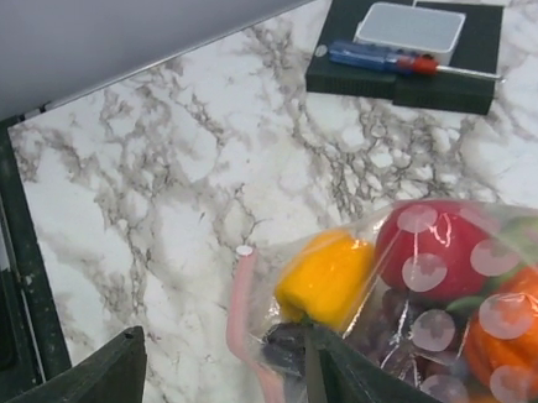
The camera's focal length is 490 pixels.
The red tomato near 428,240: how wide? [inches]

3.0 inches

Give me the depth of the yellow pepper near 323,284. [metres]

0.362 metres

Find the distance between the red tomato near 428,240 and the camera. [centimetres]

30.4 centimetres

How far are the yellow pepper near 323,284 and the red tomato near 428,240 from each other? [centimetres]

8.6 centimetres

